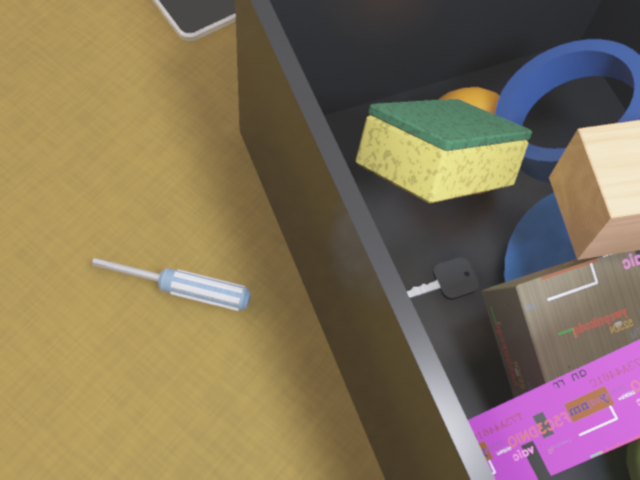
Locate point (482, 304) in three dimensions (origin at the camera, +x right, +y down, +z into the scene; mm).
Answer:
(111, 44, 564)

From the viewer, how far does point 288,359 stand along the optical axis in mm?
541

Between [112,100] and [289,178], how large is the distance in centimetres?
19.4

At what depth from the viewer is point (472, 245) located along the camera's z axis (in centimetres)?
58.4

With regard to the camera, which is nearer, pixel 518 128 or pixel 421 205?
pixel 518 128

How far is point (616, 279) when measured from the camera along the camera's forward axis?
474 millimetres

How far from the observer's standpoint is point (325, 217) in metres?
0.445

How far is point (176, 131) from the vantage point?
2.007 feet

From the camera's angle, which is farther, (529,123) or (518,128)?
(529,123)

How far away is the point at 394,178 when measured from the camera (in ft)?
1.497

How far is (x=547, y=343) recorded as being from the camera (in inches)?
17.85

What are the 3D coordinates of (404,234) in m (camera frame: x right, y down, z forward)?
(0.060, -0.004, 0.584)

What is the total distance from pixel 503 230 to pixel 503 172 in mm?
111

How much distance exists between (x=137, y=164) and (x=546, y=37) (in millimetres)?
332

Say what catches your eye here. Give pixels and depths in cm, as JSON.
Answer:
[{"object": "sponge", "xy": [441, 148], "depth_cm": 43.2}]

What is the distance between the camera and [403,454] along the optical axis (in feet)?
1.461

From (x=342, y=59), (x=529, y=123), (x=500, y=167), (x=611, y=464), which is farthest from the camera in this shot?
(x=529, y=123)

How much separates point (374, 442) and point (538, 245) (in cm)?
18.3
